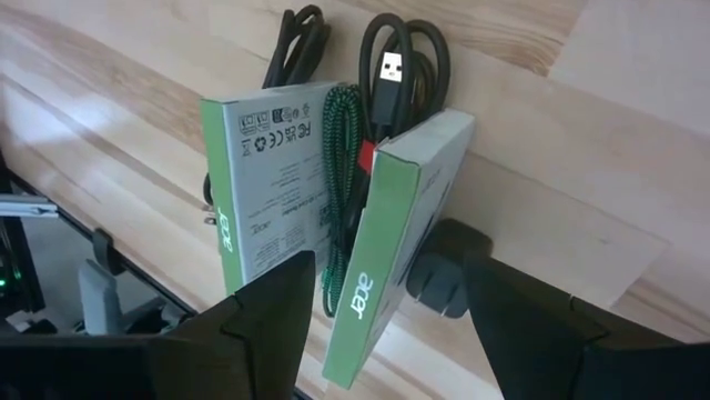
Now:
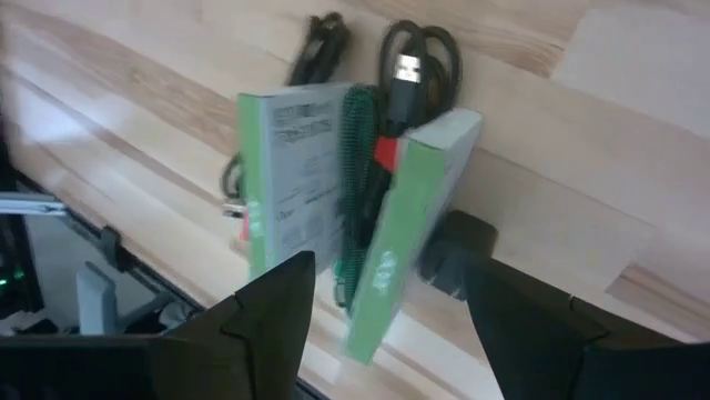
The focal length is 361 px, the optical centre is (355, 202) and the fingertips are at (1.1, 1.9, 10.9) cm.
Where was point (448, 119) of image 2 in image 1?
[435, 123]
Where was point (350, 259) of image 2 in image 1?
[336, 268]
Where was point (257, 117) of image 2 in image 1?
[221, 124]
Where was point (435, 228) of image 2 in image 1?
[424, 239]
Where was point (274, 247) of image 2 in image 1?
[247, 261]
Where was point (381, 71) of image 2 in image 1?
[363, 70]
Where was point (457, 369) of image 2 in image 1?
[455, 384]
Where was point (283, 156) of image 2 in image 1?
[254, 165]
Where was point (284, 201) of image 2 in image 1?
[258, 214]
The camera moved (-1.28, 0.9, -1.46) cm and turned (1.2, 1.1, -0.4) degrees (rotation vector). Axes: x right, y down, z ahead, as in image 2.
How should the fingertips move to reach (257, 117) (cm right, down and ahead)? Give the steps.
Same point in image 1: (221, 124)
Lens distortion: small
Corrected for the turn = (221, 124) rotated by (-1.2, -1.1, 0.4) degrees = (214, 130)
Disparity in x = 214 − 257 = -43 px
Pixels from centre = 214 − 355 = -141 px
Depth = (focal length × move right − pixels from centre × move ahead) / disparity = (361 × (-1.28) − (-141) × (-1.46)) / (-43) = (-462.08 − 205.86) / (-43) = -667.94 / (-43) = 15.5 cm
Right of the camera = (x − centre x) × depth / focal length = (257 − 355) × 15.5 / 361 = -4.2 cm
Down from the camera = (y − centre y) × depth / focal length = (117 − 202) × 15.5 / 361 = -3.6 cm
From the fingertips = (right, down, depth) − fingertips = (-4.2, -3.6, 15.5) − (1.1, 1.9, 10.9) = (-5.3, -5.5, 4.6) cm
Between the fingers? no
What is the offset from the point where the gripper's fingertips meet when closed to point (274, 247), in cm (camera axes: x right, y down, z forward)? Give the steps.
Same point in image 1: (247, 261)
Lens distortion: small
Corrected for the turn = (247, 261) rotated by (-1.2, -1.1, 0.4) degrees = (239, 268)
Disparity in x = 239 − 274 = -35 px
Pixels from centre = 239 − 355 = -116 px
Depth = (focal length × move right − pixels from centre × move ahead) / disparity = (361 × (-1.28) − (-116) × (-1.46)) / (-35) = (-462.08 − 169.36) / (-35) = -631.44 / (-35) = 18.0 cm
Right of the camera = (x − centre x) × depth / focal length = (274 − 355) × 18.0 / 361 = -4.0 cm
Down from the camera = (y − centre y) × depth / focal length = (247 − 202) × 18.0 / 361 = 2.2 cm
From the fingertips = (right, down, depth) − fingertips = (-4.0, 2.2, 18.0) − (1.1, 1.9, 10.9) = (-5.1, 0.3, 7.1) cm
Between the fingers? no
